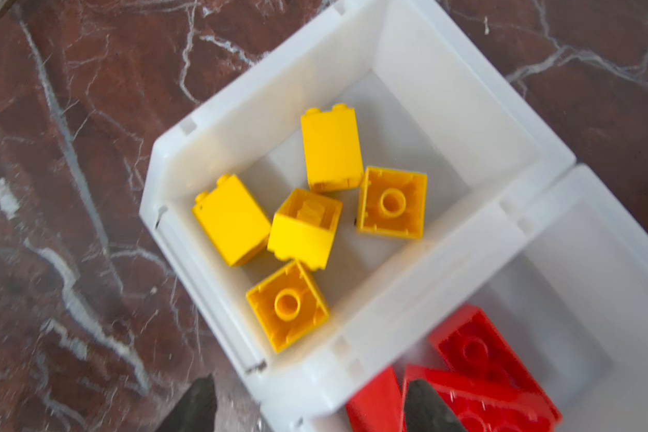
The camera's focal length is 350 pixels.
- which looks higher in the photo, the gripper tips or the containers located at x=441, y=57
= the containers located at x=441, y=57
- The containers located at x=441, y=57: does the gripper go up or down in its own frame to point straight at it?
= up
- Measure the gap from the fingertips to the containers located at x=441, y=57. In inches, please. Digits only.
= 5.8
